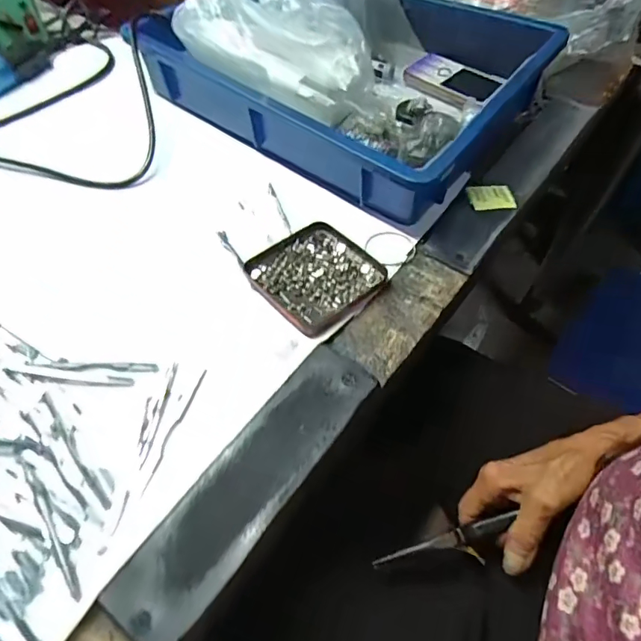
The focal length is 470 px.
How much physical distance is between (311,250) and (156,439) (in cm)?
21.1

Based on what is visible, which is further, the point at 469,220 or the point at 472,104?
the point at 472,104

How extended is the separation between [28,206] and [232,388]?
0.32m

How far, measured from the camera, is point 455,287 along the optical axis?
419 millimetres

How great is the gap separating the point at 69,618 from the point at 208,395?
0.15 m

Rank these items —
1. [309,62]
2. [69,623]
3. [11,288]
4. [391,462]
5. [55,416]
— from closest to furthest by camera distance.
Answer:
[69,623]
[55,416]
[11,288]
[309,62]
[391,462]

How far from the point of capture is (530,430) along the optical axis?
21.09 inches

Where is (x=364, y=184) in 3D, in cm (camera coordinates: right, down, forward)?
(4.4, -13.5, 46.8)

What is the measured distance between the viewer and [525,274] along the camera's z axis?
4.606 ft

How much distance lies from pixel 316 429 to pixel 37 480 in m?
0.19

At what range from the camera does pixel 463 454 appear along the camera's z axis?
55.5 centimetres

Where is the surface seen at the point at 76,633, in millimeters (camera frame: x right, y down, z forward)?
(-136, 175, 262)

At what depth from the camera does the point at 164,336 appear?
382mm

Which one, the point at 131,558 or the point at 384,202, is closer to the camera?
the point at 131,558

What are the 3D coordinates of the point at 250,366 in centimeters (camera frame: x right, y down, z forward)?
(-5.5, 3.6, 36.6)

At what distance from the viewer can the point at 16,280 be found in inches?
16.70

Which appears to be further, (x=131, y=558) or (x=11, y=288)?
(x=11, y=288)

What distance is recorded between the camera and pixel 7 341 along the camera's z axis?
38.4 centimetres

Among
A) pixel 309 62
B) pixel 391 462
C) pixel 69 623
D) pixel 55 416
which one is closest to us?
pixel 69 623

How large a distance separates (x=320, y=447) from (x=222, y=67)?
403 mm

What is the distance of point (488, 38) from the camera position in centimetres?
58.8

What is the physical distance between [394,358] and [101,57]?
2.083 ft

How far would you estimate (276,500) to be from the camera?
0.963 feet
